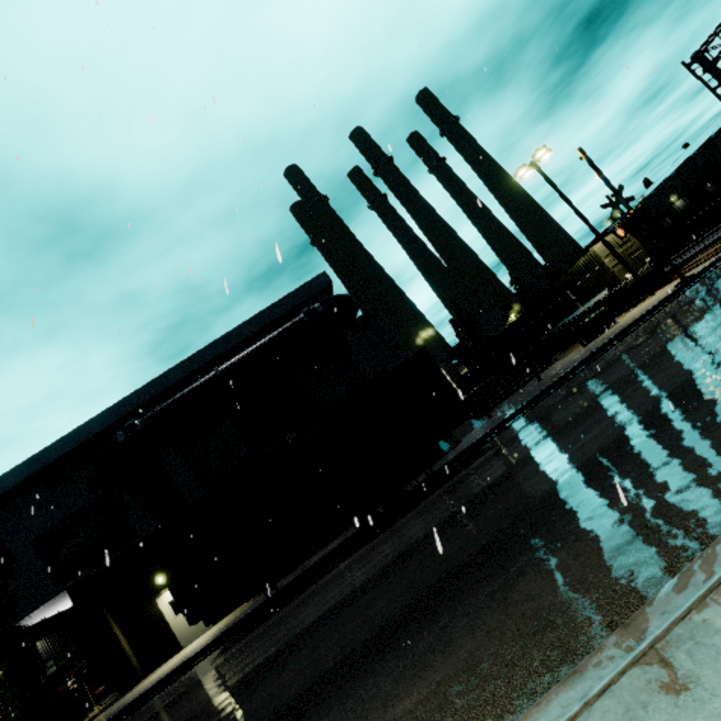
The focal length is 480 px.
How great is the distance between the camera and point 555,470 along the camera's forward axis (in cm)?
868

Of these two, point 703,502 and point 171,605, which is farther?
point 171,605

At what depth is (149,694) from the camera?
16.0 m

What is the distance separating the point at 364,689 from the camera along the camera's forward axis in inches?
218

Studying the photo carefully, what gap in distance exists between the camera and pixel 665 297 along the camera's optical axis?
68.2 ft

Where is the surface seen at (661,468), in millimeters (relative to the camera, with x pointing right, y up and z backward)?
(3488, -1259, -5718)

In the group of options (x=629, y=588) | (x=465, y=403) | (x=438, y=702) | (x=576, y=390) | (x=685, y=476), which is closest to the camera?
(x=629, y=588)

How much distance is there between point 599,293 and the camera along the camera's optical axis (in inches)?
1198

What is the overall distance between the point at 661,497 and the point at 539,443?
688 cm

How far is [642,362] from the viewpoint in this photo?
40.8 feet

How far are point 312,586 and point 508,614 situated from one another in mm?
11172

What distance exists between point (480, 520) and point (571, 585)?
4.37 metres

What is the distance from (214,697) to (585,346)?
72.5 ft

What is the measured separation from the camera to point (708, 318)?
12.0 m

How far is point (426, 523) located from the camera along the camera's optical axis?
39.6 feet

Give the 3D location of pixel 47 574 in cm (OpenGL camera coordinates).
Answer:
(-1379, -944, -2106)

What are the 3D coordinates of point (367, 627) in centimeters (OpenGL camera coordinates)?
(10, -416, -756)

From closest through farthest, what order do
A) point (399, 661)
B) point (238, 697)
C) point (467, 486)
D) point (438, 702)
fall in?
point (438, 702)
point (399, 661)
point (238, 697)
point (467, 486)

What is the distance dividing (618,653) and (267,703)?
6458 mm

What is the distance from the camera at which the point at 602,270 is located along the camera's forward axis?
29.0 meters

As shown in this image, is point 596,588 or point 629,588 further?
point 596,588

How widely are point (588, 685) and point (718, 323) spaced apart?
1062 cm

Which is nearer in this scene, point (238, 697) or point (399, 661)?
point (399, 661)
